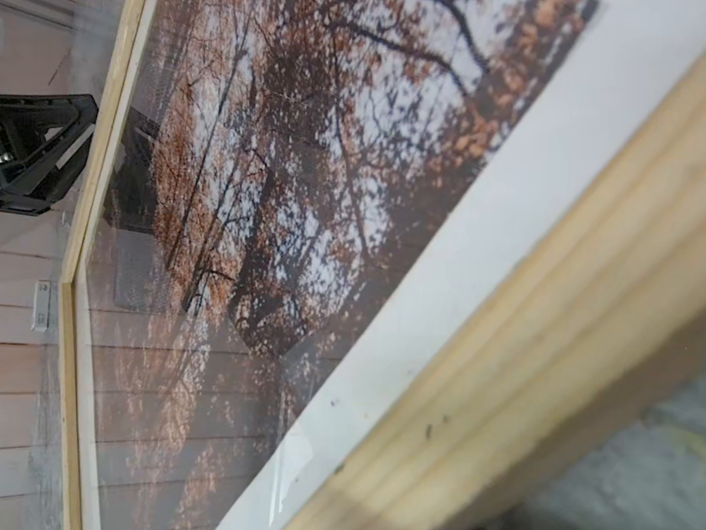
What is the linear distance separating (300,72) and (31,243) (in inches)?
28.72

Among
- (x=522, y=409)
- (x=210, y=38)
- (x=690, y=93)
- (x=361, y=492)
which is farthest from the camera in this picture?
(x=210, y=38)

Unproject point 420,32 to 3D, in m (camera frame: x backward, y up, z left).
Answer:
(-0.107, 0.044, -0.013)

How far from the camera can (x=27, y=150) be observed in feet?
1.158

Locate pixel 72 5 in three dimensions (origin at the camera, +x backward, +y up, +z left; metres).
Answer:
(-0.722, 0.352, 0.406)

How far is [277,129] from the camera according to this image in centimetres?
15.8

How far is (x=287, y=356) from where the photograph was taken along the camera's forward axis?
14.1cm

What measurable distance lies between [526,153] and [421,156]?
1.03 inches

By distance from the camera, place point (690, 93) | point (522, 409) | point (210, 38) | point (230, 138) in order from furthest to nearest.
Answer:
point (210, 38) → point (230, 138) → point (522, 409) → point (690, 93)

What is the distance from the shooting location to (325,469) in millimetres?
123

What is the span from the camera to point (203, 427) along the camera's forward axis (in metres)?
0.180

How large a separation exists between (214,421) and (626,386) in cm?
13.5

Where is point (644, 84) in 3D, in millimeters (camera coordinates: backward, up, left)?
(-67, 21, -36)

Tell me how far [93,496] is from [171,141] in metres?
0.199

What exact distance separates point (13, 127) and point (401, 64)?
1.135 ft

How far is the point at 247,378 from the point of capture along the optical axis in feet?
0.519

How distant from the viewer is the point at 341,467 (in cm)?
11.8

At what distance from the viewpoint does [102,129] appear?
0.359 metres

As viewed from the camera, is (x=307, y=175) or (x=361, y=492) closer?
(x=361, y=492)

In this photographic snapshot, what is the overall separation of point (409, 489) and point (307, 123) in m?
0.091

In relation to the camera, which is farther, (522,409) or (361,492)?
(361,492)

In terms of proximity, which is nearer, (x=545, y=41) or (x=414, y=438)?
(x=545, y=41)

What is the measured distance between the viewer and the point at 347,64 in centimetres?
12.9
